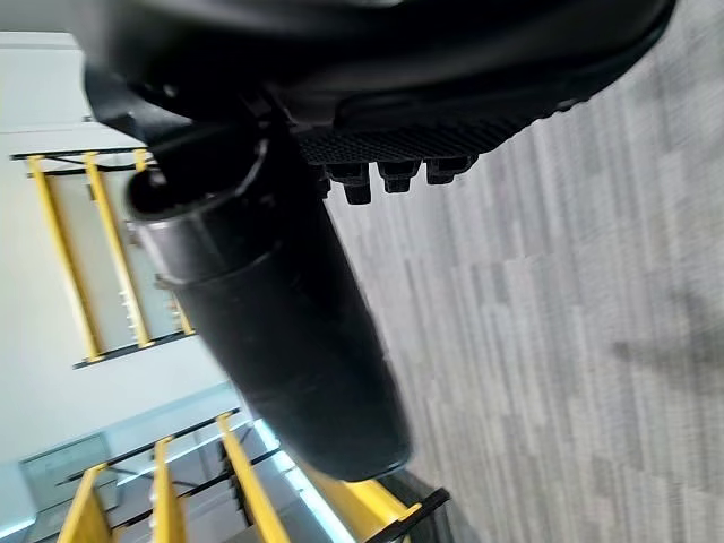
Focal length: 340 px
1. Please estimate how far the point at (715, 145) lies from the point at (644, 302). Give it in centimeters.
Taking depth into account, the point at (715, 145) and the point at (644, 302) are 25.2 cm apart.
2. Work out how far the point at (715, 145) is from the camera's viewpoint. Give it in centimeters.
The estimated depth of the point at (715, 145) from the camera is 45.5 cm.
3. Who's closer to the camera, the point at (703, 302) or the point at (656, 385)?
Of the point at (703, 302) and the point at (656, 385), the camera is closer to the point at (703, 302).
4. What is the depth value of the point at (278, 411)? Give it in centimeters.
The z-distance from the camera to the point at (278, 411) is 6.9 cm.
5. How far is the point at (635, 244) from me, looking through this camera? Give it in centimeters.
The point at (635, 244) is at a depth of 56.6 cm.
6. Depth of the point at (644, 302) from the viewer? Give it in centimeters.
Relative to the camera, the point at (644, 302) sits at a depth of 57.6 cm.
7. How far does the point at (608, 173) lie from the point of view of this shot? Give it in centimeters.
In this image, the depth of the point at (608, 173) is roughly 57.3 cm.
